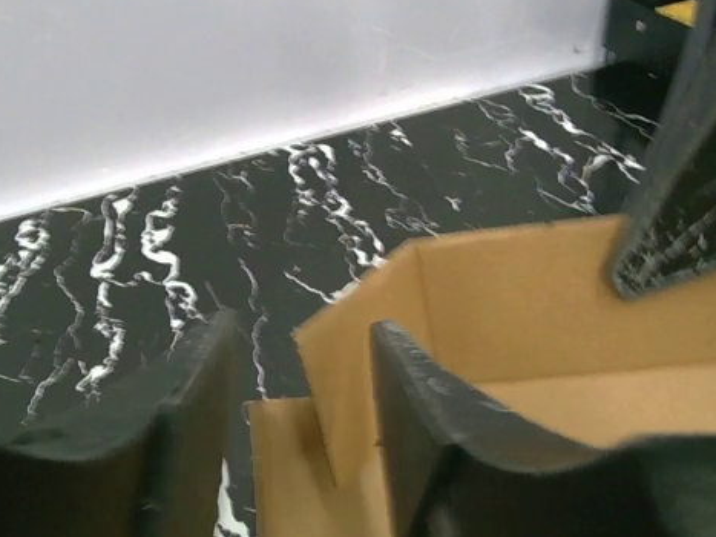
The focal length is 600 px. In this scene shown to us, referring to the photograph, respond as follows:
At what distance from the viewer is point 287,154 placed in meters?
0.51

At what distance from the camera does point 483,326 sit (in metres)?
0.20

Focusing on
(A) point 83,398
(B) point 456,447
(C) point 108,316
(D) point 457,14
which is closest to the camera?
(B) point 456,447

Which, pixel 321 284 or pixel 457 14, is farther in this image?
pixel 457 14

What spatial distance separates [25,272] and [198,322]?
0.529ft

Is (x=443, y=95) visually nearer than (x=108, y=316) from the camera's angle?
No

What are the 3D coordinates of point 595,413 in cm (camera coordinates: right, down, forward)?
(7.6, 4.6, 19.8)

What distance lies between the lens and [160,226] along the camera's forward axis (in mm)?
458

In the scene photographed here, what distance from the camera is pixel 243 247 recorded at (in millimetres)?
430

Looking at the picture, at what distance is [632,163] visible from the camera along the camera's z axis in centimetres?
45.6

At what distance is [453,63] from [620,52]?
156 millimetres

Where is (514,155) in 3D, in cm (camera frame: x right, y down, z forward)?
(12.2, -8.9, 47.8)

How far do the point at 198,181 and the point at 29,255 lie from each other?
14.5cm

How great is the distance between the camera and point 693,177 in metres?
0.16

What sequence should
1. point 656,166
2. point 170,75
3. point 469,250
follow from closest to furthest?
point 656,166, point 469,250, point 170,75

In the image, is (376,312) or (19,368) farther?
(19,368)

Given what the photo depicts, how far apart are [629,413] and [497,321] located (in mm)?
49

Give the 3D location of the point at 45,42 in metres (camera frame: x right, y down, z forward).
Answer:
(-0.240, -0.174, 0.436)

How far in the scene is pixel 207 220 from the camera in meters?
0.46

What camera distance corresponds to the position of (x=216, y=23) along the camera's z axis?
46.7 cm

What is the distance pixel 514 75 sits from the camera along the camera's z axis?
0.56 metres

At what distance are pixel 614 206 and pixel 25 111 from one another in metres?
0.46

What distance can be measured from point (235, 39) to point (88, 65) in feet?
0.39
